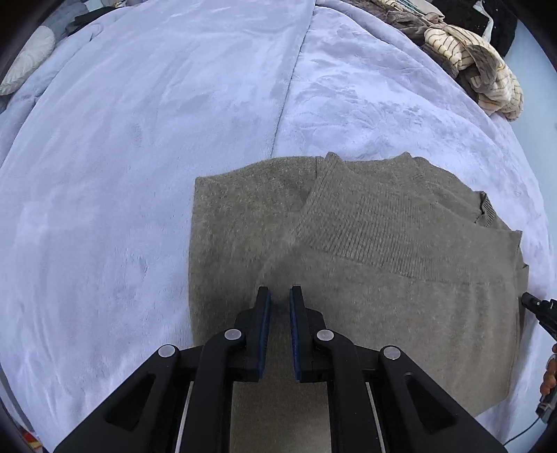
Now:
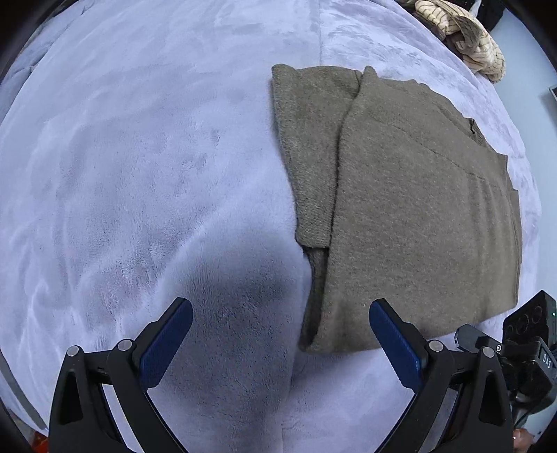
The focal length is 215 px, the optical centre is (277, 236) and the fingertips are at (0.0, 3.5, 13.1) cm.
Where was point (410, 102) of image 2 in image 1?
[389, 202]
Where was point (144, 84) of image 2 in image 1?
[88, 192]
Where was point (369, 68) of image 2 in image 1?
[330, 157]
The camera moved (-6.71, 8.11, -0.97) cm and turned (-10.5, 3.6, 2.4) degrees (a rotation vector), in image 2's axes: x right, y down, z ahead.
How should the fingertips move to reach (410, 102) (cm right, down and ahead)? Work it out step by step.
Match in image 1: (389, 202)
Lens distortion: too large to triangulate
Depth ≈ 18.9 cm
Right of the camera ≈ 16.6 cm
Down from the camera ≈ -16.6 cm
Offset = (right, down, depth) - fingertips = (16.6, -16.6, 18.9) - (0.0, 3.5, 13.1) = (16.6, -20.1, 5.8) cm
Would closing now pinch that exact spot? no
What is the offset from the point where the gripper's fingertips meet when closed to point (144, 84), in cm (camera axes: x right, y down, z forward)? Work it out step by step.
Match in image 1: (88, 192)
Lens distortion: too large to triangulate
Depth ≈ 13.7 cm
Right of the camera ≈ -12.7 cm
Down from the camera ≈ -14.6 cm
Offset = (right, down, depth) - fingertips = (-12.7, -14.6, 13.7) - (0.0, 3.5, 13.1) = (-12.7, -18.1, 0.6) cm
Would closing now pinch that exact spot? no
